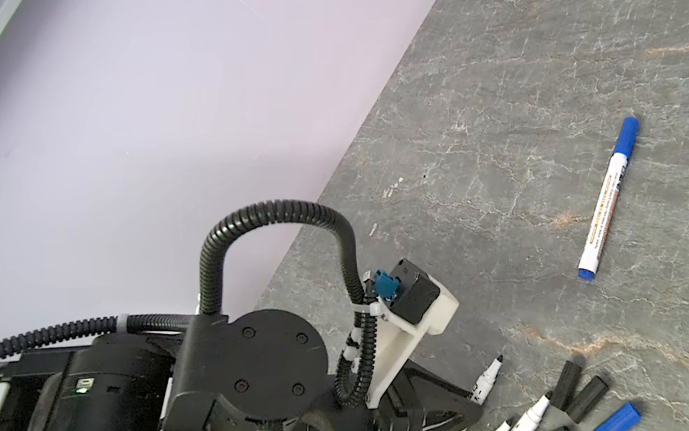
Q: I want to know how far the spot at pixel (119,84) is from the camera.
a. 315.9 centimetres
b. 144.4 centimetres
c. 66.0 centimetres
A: c
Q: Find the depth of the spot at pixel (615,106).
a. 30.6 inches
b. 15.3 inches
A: b
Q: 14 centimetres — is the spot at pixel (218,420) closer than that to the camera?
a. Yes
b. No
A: b
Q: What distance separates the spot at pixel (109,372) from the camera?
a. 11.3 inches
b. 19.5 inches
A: a
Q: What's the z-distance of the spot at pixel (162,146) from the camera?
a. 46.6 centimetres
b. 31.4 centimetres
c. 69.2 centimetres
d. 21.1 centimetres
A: c
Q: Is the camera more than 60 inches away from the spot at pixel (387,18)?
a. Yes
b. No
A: b
